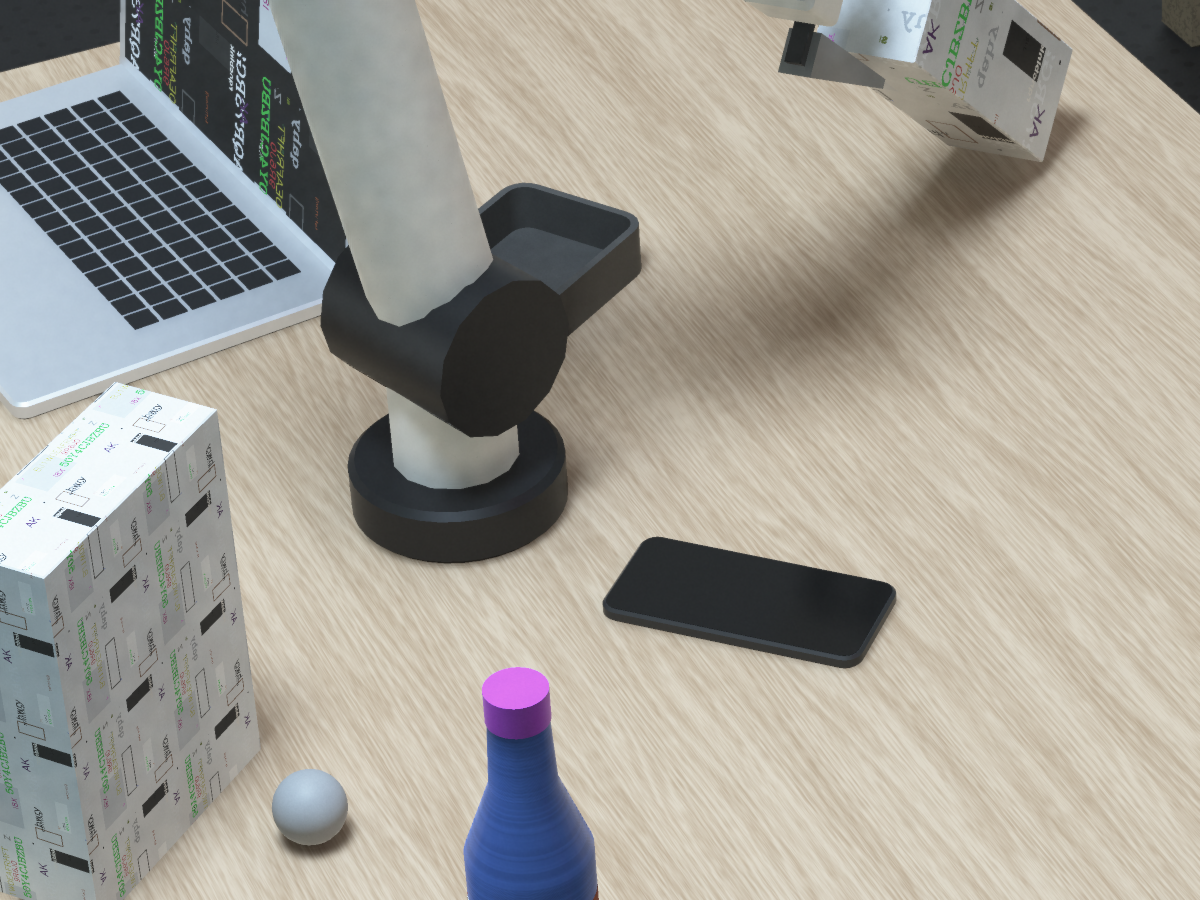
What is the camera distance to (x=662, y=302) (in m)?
2.56

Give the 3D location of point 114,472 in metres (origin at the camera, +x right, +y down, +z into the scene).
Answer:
(-0.235, 0.011, 2.070)

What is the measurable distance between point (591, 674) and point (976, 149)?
0.55m

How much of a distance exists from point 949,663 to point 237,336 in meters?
0.52

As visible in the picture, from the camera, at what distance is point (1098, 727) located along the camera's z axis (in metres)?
2.21

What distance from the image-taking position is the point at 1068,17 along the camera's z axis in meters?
2.82

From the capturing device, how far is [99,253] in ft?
8.60

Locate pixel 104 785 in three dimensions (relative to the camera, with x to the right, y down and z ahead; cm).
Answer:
(-24.3, 16.5, 209.9)

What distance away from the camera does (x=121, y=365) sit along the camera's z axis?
251.8cm

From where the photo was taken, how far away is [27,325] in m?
2.56

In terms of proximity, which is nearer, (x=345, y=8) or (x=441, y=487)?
(x=345, y=8)

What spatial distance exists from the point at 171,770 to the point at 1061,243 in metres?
0.72

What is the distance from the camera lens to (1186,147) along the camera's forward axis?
8.776ft

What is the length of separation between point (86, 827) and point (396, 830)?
0.17 metres

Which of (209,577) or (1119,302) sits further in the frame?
(1119,302)

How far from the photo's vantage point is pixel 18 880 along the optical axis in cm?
214.1

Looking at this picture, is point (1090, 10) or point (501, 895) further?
point (1090, 10)
